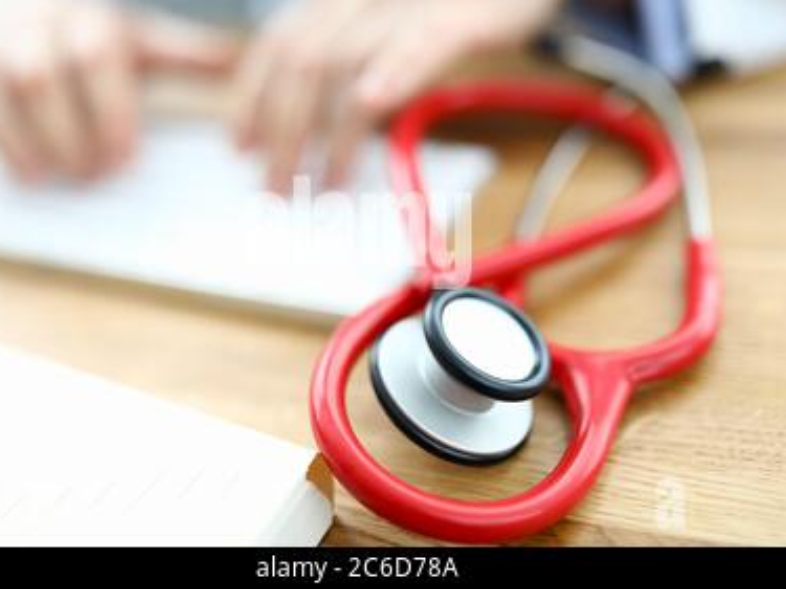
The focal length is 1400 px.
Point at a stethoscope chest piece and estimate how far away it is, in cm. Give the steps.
Position in the image: (462, 376)
Opposite edges: (374, 346), (531, 403)
Size in the image = sqrt((531 - 374)^2 + (403 - 346)^2) = 167 px
True size ≈ 4.6 cm
Depth = focal length * true size / size in the image = 1400 * 4.6 / 167 = 38.6 cm
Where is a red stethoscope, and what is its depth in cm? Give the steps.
Position in the image: (495, 311)
Opposite edges: (395, 520), (655, 76)
Size in the image = sqrt((655 - 395)^2 + (520 - 76)^2) = 515 px
True size ≈ 14.6 cm
Depth = focal length * true size / size in the image = 1400 * 14.6 / 515 = 39.7 cm
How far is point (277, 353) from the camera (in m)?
0.439
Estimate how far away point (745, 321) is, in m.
0.436
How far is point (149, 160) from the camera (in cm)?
55.5
